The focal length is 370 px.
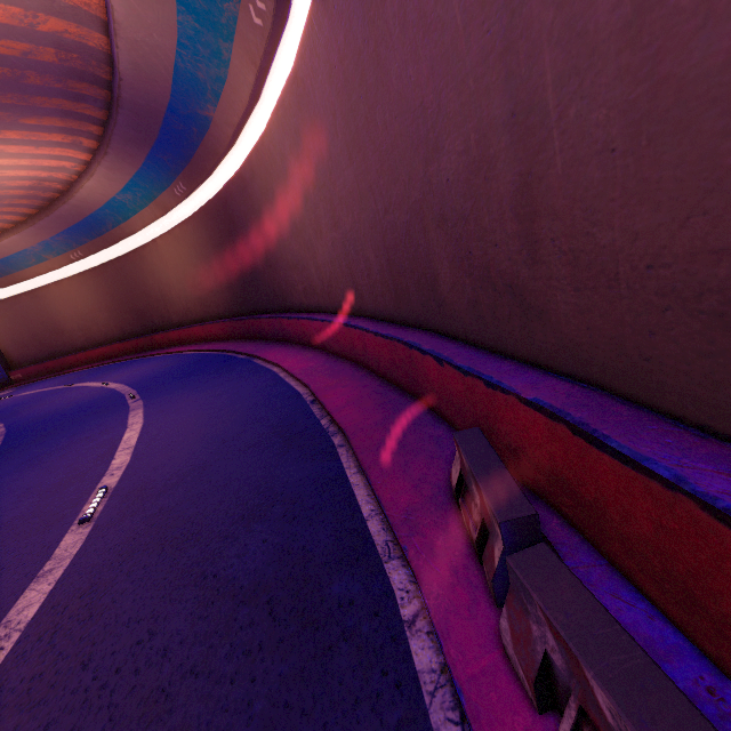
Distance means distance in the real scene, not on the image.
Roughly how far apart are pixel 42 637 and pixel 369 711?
13.9ft

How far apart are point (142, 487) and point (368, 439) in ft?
15.8

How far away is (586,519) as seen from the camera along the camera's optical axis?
3.37 metres

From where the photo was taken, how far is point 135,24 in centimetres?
1043

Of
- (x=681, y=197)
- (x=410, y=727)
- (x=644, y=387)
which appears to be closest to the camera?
(x=681, y=197)

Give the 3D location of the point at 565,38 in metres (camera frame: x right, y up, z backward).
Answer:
(1.49, 2.43, -2.71)

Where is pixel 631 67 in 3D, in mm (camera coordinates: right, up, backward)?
(1689, 1892, -2324)

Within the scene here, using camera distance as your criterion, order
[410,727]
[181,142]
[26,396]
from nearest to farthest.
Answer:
[410,727]
[181,142]
[26,396]

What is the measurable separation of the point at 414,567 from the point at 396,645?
27.6 inches

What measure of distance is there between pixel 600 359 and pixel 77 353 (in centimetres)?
4175

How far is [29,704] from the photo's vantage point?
3609 mm

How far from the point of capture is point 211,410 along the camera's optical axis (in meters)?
10.9

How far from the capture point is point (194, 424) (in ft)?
33.4

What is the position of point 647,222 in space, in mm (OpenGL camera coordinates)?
(1954, 995, -2537)

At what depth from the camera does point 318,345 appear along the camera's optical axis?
14070mm

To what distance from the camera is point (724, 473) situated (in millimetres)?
2230

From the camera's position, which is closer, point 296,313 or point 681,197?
point 681,197

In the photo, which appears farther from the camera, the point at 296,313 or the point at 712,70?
the point at 296,313

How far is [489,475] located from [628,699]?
177 centimetres

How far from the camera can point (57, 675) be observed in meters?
3.83

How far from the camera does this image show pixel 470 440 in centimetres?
400

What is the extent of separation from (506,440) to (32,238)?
37.5m

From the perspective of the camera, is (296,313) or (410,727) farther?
(296,313)
